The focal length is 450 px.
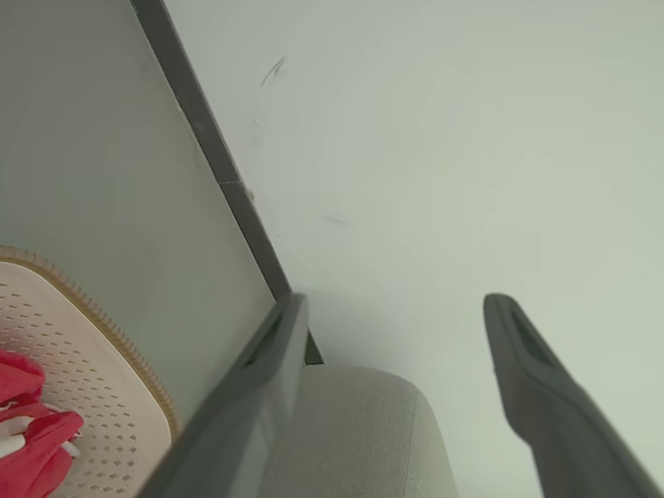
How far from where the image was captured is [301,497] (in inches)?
23.80

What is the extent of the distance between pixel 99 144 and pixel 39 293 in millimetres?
302

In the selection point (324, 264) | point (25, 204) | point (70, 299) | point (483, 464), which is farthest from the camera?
point (483, 464)

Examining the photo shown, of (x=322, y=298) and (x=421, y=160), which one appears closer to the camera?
(x=421, y=160)

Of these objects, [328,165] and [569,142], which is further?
[328,165]

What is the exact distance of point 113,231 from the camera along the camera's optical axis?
636 mm

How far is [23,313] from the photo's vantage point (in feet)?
1.361

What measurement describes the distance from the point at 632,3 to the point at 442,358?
2.363 feet

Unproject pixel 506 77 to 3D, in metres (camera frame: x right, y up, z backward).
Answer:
(0.249, 0.246, -0.612)

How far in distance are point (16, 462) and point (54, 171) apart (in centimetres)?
33.8

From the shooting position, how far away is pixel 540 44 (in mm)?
576

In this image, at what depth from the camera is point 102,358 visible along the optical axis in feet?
1.434

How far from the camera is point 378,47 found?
64.5 cm

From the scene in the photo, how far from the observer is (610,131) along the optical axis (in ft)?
1.976

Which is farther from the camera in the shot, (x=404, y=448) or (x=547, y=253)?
(x=547, y=253)

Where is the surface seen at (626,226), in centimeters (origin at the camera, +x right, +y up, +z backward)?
(48.7, 4.0, -66.4)

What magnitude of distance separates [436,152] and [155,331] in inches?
19.88

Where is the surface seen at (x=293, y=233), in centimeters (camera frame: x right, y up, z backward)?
(-6.9, 2.9, -87.6)

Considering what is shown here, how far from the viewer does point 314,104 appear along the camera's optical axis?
0.721m

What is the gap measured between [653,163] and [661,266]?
19.8cm

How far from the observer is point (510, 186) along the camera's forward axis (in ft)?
2.271

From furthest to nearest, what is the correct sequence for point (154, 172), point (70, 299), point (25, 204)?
point (154, 172), point (25, 204), point (70, 299)

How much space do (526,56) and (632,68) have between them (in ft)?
0.480
